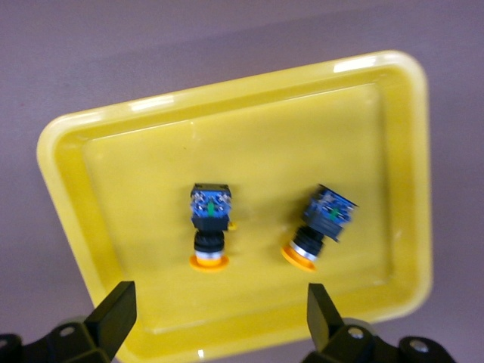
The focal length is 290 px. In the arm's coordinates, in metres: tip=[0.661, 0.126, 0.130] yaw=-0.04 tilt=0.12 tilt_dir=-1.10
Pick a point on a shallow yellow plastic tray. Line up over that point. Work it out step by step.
Shallow yellow plastic tray: at (340, 124)
Where the gripper would land: (223, 223)
Offset right in the image ≈ 0.115 m
Offset up in the image ≈ 0.087 m
Image right, in the arm's axes = (cos(yaw), sin(yaw)) = (cos(-0.04), sin(-0.04)) = (0.999, -0.040)
Image up, in the arm's axes = (-sin(yaw), cos(yaw)) = (0.040, 0.999)
Move = offset right · image right + offset up · image up = 0.115 · (0.999, -0.040) + 0.087 · (0.040, 0.999) = (0.118, 0.082) m
New position = tip + move = (0.661, 0.126) + (0.118, 0.082) = (0.779, 0.208) m
Length of the move = √(0.118² + 0.082²) = 0.144 m
Lined up already (within 0.02 m)? 0.144 ≥ 0.02, so no
